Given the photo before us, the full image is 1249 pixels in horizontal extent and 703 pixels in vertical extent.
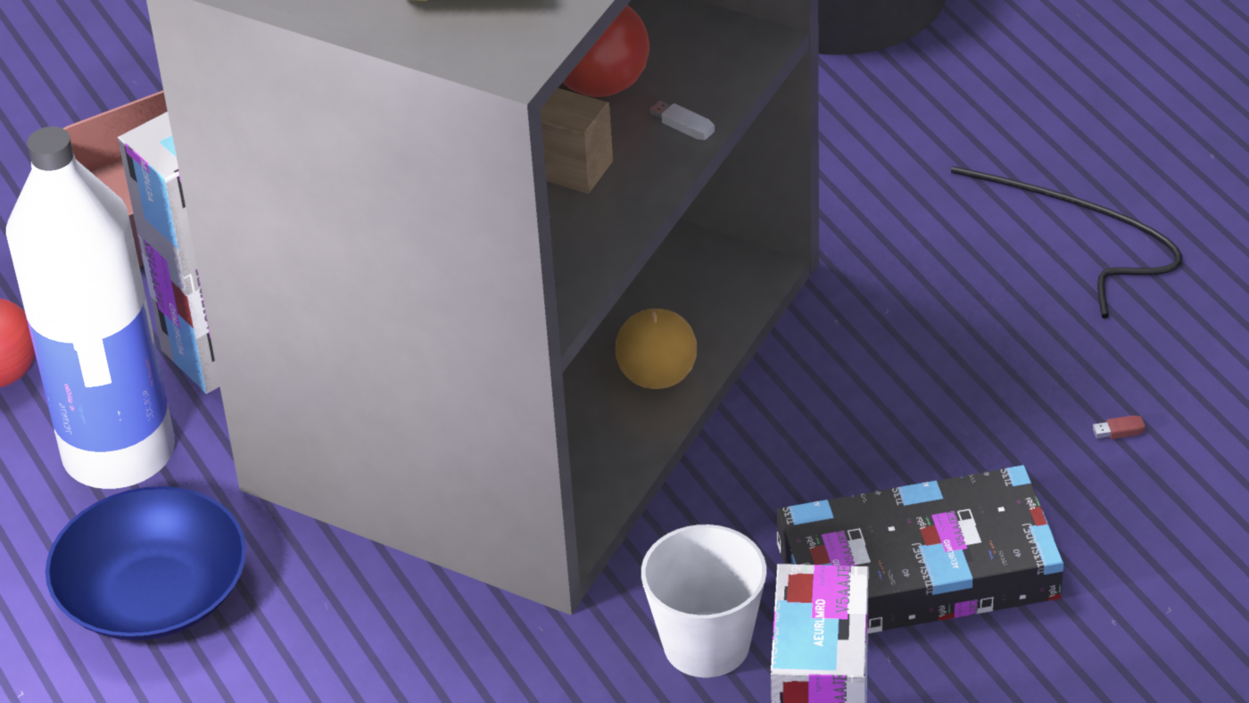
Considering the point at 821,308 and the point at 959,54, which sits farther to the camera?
the point at 959,54

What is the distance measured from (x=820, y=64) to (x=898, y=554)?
1.999ft

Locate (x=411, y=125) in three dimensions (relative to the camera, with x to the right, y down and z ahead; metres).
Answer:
(-0.137, -0.145, 2.032)

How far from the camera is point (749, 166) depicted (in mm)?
2502

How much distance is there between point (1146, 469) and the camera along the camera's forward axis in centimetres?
238.0

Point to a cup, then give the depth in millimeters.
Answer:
(705, 596), 2286 millimeters

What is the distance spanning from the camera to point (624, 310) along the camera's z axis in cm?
250.9

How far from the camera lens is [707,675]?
225.3cm

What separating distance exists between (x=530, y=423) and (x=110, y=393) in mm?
360

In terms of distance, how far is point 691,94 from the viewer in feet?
7.649

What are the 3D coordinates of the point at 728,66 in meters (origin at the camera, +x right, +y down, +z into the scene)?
(0.077, -0.212, 2.353)

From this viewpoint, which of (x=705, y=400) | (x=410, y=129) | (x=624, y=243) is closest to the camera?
(x=410, y=129)

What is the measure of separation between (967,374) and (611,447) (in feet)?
0.945

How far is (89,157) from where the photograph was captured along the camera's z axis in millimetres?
2668

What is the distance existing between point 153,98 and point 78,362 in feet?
1.338

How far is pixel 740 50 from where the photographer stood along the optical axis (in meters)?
2.365

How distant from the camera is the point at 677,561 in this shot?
7.419 feet

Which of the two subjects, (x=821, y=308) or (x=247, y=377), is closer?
(x=247, y=377)
